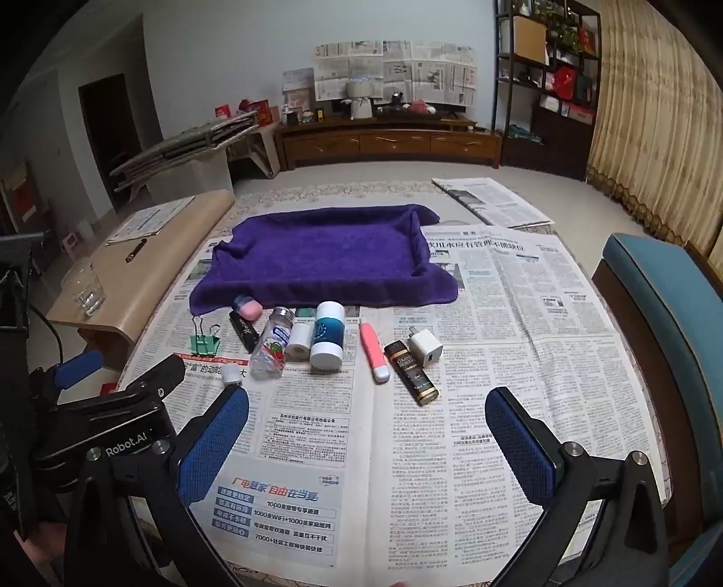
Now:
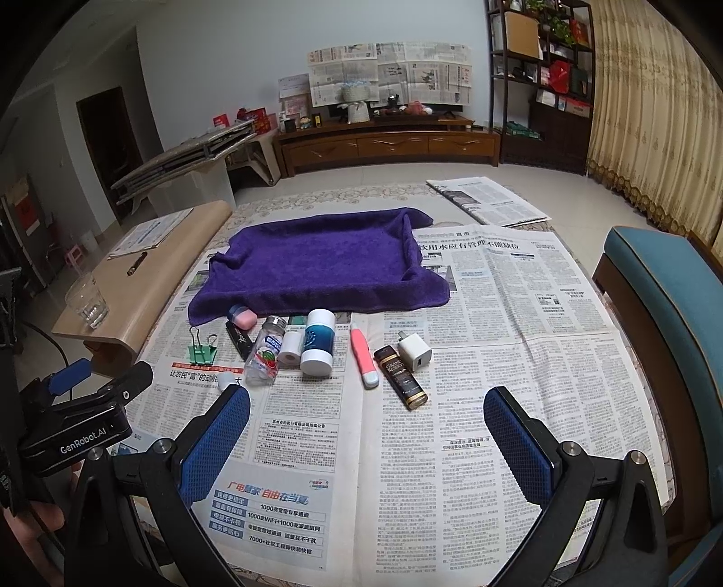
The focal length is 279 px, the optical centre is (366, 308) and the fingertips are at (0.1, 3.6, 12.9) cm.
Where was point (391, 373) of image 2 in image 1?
[403, 368]
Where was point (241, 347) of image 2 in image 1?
[245, 338]
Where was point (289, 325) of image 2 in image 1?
[297, 317]
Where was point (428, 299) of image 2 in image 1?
[437, 295]
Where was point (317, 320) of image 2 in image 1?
[327, 313]
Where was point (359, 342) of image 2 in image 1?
[369, 336]
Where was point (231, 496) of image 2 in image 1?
[235, 493]
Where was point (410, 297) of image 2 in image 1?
[420, 293]
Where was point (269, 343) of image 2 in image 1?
[277, 334]
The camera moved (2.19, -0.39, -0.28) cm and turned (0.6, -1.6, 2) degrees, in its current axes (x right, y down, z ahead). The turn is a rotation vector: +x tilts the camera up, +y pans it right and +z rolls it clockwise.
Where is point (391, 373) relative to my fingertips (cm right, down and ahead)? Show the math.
In image 1: (403, 368)
Lens distortion: small
Corrected for the turn = (403, 368) rotated by (-0.6, 1.6, -2) degrees = (413, 370)
Shift in x = 413 - 391 = 22 px
Pixels from centre = 413 - 366 = 47 px
Depth = (focal length * move right - pixels from centre * move ahead) / shift = (279 * 2.19 - 47 * (-0.28)) / 22 = (611.01 - (-13.16)) / 22 = 624.17 / 22 = 28.4 cm
Right of the camera = (x - centre x) * depth / focal length = (391 - 366) * 28.4 / 279 = 2.5 cm
Down from the camera = (y - centre y) * depth / focal length = (373 - 308) * 28.4 / 279 = 6.6 cm
From the fingertips = (right, down, depth) - fingertips = (2.5, 6.6, 28.4) - (0.1, 3.6, 12.9) = (2.4, 3.0, 15.5) cm
Is that point where the fingertips would close? no
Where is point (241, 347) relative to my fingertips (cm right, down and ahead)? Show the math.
In image 1: (245, 338)
Lens distortion: too large to triangulate
Depth ≈ 33.8 cm
Right of the camera ≈ -16.6 cm
Down from the camera ≈ 5.1 cm
From the fingertips = (right, down, depth) - fingertips = (-16.6, 5.1, 33.8) - (0.1, 3.6, 12.9) = (-16.7, 1.5, 20.9) cm
Is that point where the fingertips would close? no
